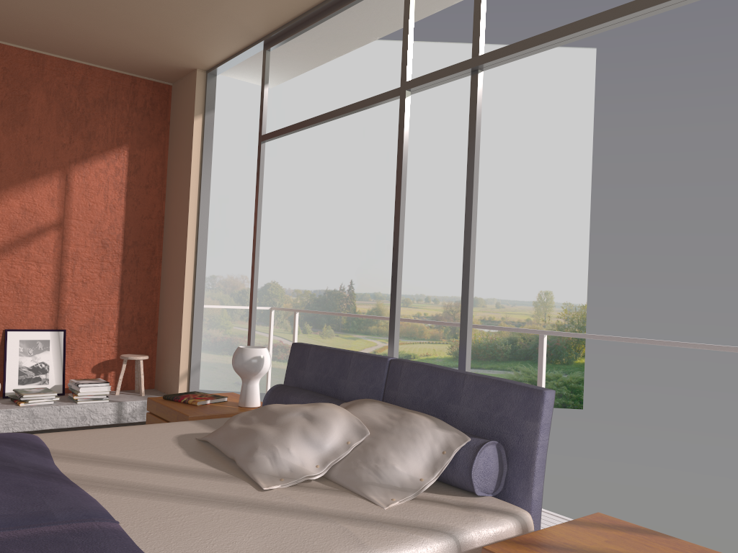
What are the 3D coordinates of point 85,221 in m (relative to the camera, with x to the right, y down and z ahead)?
(-2.48, -0.48, 5.60)

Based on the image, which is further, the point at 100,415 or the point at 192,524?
the point at 100,415

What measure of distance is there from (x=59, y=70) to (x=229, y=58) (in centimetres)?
150

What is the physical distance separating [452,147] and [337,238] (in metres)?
5.17

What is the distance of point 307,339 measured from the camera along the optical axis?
73.6ft

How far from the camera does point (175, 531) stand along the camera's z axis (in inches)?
67.9

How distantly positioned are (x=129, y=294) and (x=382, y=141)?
58.0 ft

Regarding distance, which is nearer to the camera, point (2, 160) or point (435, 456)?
point (435, 456)

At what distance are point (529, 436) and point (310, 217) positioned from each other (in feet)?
68.0

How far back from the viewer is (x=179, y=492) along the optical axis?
2057mm

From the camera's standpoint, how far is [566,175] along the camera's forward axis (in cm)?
2242

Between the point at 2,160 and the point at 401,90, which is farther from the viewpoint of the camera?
the point at 2,160

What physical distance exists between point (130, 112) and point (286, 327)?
1698 cm

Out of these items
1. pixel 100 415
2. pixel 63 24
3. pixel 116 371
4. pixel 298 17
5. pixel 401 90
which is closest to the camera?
pixel 401 90

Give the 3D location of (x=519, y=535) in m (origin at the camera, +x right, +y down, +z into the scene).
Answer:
(0.47, 0.80, 1.98)

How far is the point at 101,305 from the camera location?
5680 millimetres

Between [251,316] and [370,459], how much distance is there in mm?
2794

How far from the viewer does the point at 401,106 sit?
353 centimetres

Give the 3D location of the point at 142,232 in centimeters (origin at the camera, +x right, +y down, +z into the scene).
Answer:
(-209, -41, 590)

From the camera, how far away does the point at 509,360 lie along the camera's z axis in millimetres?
22248

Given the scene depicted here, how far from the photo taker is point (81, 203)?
18.3 ft

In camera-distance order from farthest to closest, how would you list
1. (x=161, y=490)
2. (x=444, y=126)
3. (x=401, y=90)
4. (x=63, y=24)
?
(x=444, y=126) > (x=63, y=24) > (x=401, y=90) > (x=161, y=490)

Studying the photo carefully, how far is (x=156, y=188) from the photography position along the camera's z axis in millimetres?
5984
